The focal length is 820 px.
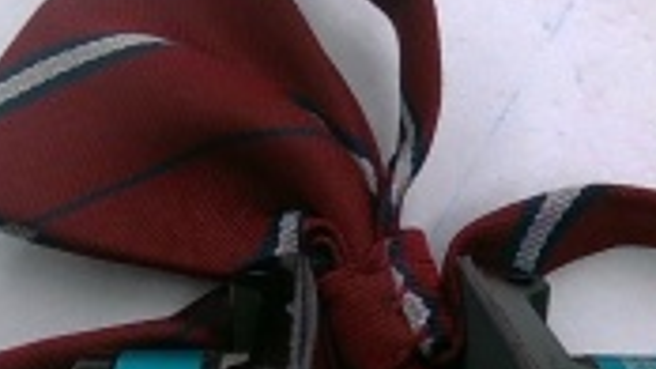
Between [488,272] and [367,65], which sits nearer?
[488,272]

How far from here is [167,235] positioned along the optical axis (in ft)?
0.297

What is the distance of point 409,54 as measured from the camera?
10.1 centimetres

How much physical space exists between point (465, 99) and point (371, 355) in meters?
0.048

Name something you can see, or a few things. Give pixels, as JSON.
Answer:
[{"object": "striped dark-red fabric bow tie", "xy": [258, 190]}]

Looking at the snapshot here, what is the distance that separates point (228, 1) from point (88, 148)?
0.023 meters

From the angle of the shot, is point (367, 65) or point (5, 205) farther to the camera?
point (367, 65)

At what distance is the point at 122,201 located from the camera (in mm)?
90

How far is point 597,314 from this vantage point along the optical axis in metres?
0.108

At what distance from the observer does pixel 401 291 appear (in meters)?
0.092

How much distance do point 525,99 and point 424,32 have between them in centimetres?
3.1

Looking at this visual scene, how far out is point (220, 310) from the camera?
90mm

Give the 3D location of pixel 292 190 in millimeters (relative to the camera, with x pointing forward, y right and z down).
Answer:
(90, -4, 1)

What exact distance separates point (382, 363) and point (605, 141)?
0.055m

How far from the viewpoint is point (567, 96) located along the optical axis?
124 mm

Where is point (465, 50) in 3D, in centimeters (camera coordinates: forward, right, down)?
(12.5, 2.0, -1.9)

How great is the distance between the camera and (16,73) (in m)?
0.092
